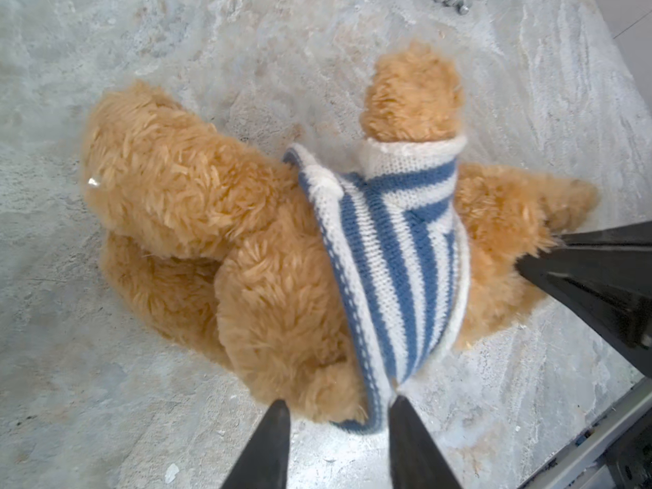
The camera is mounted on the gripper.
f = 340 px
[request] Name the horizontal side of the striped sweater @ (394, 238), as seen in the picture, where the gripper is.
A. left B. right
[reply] A.
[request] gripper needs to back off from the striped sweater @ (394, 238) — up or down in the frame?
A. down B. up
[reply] A.
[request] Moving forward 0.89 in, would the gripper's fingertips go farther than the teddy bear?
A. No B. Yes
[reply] A.
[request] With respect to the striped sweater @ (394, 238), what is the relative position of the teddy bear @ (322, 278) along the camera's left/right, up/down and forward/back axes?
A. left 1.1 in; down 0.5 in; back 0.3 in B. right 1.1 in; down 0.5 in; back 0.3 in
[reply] A.
